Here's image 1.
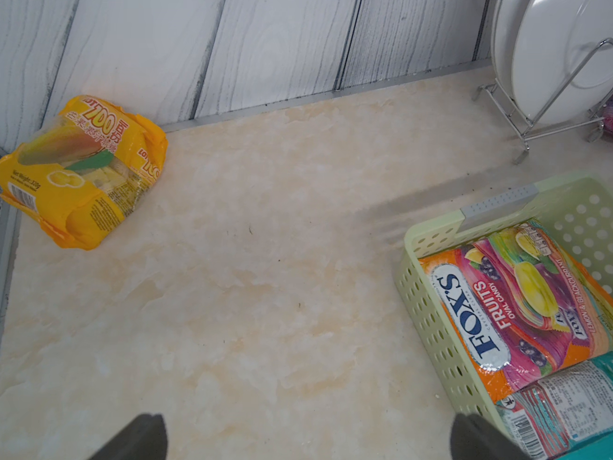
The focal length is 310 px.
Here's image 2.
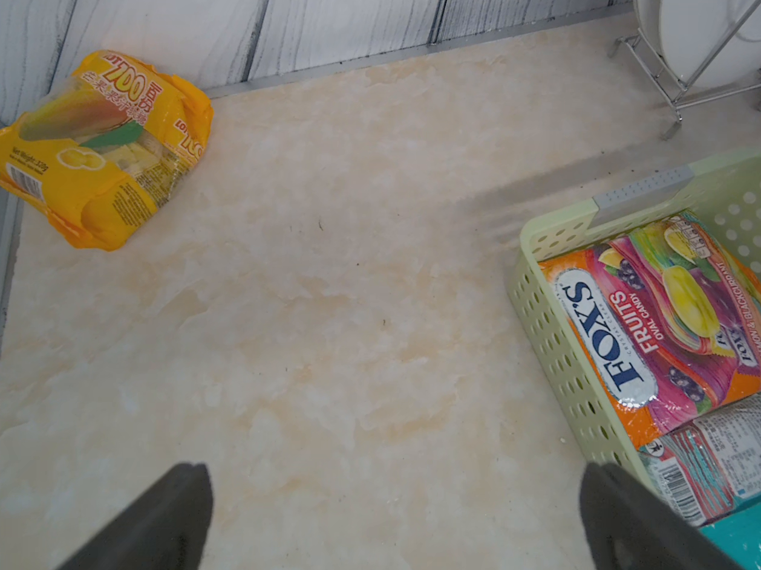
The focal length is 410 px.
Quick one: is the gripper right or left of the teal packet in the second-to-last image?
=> left
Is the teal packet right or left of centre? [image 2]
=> right
